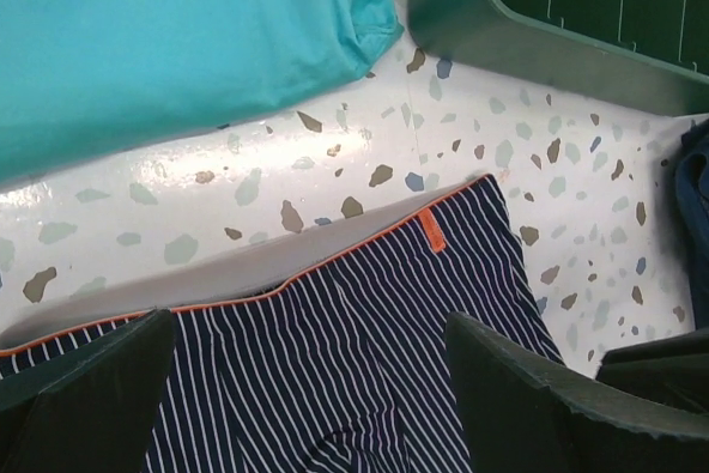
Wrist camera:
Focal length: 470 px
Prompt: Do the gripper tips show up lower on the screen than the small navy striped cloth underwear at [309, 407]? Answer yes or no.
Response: No

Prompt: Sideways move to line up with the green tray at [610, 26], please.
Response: Right 0.182 m

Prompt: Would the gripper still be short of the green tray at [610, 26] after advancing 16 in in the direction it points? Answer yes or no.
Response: No

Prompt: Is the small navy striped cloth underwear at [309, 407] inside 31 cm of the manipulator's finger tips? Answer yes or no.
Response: Yes

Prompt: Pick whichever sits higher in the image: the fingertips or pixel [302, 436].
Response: The fingertips

